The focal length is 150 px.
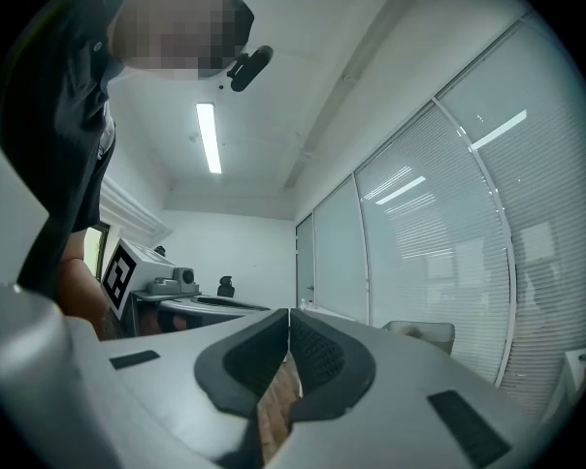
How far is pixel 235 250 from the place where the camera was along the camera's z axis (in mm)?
2999

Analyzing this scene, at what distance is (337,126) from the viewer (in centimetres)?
194.3

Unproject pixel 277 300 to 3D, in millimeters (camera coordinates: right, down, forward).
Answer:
(-315, 1423, 2975)

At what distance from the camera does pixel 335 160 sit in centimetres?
199.2

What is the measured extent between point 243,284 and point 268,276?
55.5 centimetres

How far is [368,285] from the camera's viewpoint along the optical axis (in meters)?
1.283

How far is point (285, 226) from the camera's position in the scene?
3.440 meters

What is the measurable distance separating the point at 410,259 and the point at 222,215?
333.5 centimetres

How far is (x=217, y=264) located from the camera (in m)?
2.831

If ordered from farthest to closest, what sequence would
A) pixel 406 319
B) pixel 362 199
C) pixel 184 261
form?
pixel 184 261 > pixel 362 199 > pixel 406 319

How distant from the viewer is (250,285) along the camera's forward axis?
9.541 feet

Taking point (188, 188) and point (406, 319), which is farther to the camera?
point (188, 188)

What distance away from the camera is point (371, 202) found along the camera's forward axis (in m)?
1.365

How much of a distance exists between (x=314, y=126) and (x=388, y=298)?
267.2 cm

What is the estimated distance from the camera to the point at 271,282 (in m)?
3.036

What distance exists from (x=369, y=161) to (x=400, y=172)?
0.449 metres

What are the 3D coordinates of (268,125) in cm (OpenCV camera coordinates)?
(-39.5, -180.8, 208.7)

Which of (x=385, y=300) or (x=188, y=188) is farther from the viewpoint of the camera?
(x=188, y=188)

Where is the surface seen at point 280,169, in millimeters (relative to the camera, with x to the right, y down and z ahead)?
(-263, -1461, 3107)

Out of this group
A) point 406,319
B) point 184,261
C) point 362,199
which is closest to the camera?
point 406,319

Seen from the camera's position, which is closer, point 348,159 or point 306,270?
point 348,159

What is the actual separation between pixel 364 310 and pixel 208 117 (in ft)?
8.832

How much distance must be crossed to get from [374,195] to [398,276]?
0.786 meters
